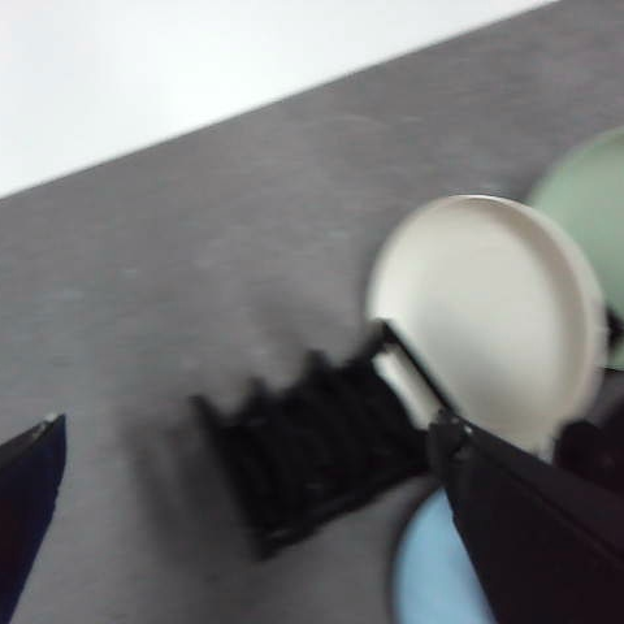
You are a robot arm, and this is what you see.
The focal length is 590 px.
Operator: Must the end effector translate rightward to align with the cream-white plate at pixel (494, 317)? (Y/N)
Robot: Y.
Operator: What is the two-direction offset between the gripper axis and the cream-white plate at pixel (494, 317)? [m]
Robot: Right 0.190 metres, then down 0.094 metres.
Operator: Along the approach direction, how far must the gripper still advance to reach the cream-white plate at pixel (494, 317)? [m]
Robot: ~0.316 metres.
